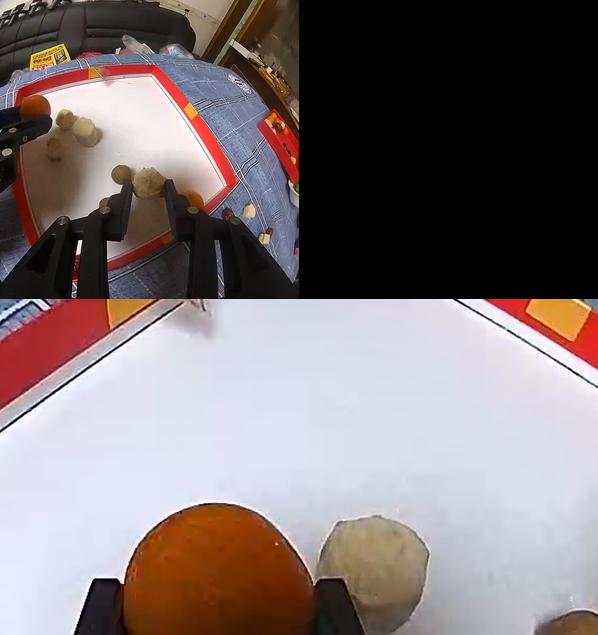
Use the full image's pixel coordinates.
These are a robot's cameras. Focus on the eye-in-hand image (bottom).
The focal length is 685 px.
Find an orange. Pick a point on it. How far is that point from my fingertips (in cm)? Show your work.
Where the fingertips would meet: at (203, 605), depth ≈ 13.1 cm
Orange: at (218, 601), depth ≈ 9.9 cm
Ahead = object depth - fingertip depth = 9.9 - 13.1 = -3.2 cm
Right of the fingertips ≈ 0.2 cm
Down from the fingertips ≈ -0.9 cm
Distance = sqrt(ahead^2 + right^2 + down^2) = sqrt((-3.2)^2 + 0.2^2 + (-0.9)^2) = 3.3 cm
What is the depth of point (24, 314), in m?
0.227
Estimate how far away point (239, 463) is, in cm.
20.5
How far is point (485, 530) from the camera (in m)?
0.199
